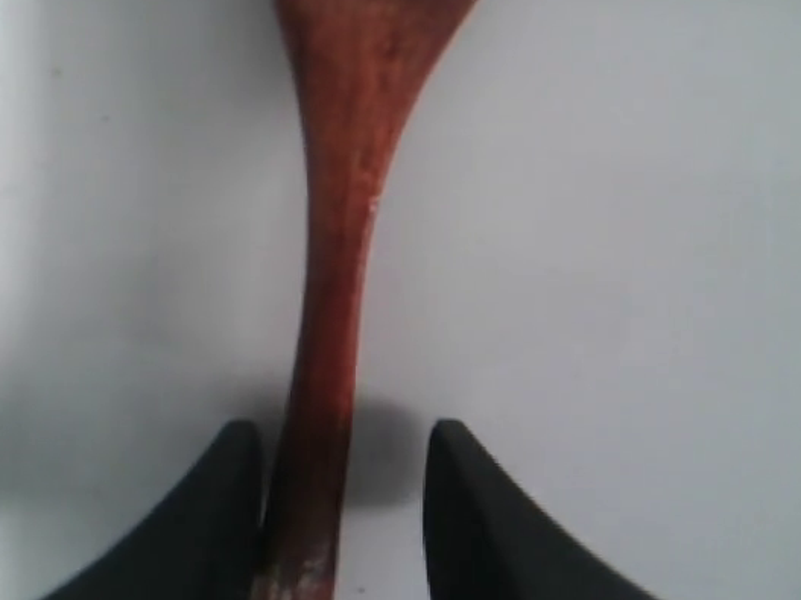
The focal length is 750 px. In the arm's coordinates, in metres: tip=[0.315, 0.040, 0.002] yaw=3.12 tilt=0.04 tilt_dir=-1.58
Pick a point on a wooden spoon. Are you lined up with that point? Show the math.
Wooden spoon: pixel (368, 20)
Spot straight below the gripper: (347, 484)
Gap right in the image ≈ 0.000 m
Gap up in the image ≈ 0.070 m
Image right, in the arm's axes = (cos(yaw), sin(yaw)) = (cos(3.12), sin(3.12)) = (-1.000, 0.022)
Image up, in the arm's axes = (-sin(yaw), cos(yaw)) = (-0.022, -1.000)
Move = gap right × image right + gap up × image up = 0.000 × (-1.000, 0.022) + 0.070 × (-0.022, -1.000) = (-0.002, -0.070) m
New position = tip + move = (0.315, 0.040) + (-0.002, -0.070) = (0.313, -0.030) m
Length of the move = √((-0.002)² + (-0.070)²) = 0.070 m
Lined up (within 0.02 m)? 0.070 ≥ 0.02, so no
